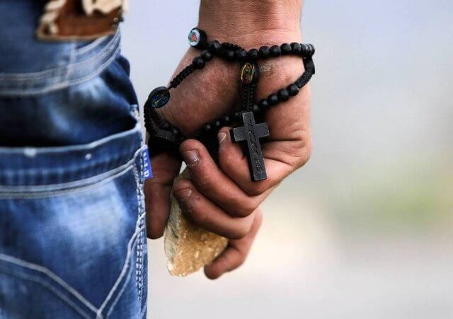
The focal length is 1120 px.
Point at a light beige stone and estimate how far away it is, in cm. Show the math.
Pixel: (188, 242)
Endpoints: (177, 177), (195, 271)
Size in the image = sqrt((195 - 177)^2 + (271 - 177)^2) = 96 px
Real size: about 6.3 cm
Distance from the camera = focal length * real size / size in the image = 1120 * 6.3 / 96 = 73.5 cm
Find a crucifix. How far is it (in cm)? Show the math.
Pixel: (250, 124)
Endpoints: (247, 62), (255, 181)
Size in the image = sqrt((255 - 247)^2 + (181 - 62)^2) = 119 px
Real size: about 7.1 cm
Distance from the camera = focal length * real size / size in the image = 1120 * 7.1 / 119 = 66.8 cm
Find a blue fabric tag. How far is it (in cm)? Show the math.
Pixel: (146, 164)
Endpoints: (145, 146), (148, 178)
Size in the image = sqrt((148 - 145)^2 + (178 - 146)^2) = 32 px
Real size: about 1.7 cm
Distance from the camera = focal length * real size / size in the image = 1120 * 1.7 / 32 = 59.5 cm
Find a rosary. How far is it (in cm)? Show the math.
Pixel: (236, 118)
Endpoints: (150, 136), (314, 50)
Size in the image = sqrt((314 - 150)^2 + (136 - 50)^2) = 185 px
Real size: about 11.2 cm
Distance from the camera = focal length * real size / size in the image = 1120 * 11.2 / 185 = 67.8 cm
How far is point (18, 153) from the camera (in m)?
0.535
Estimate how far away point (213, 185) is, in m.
0.668
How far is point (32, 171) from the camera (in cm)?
53.8
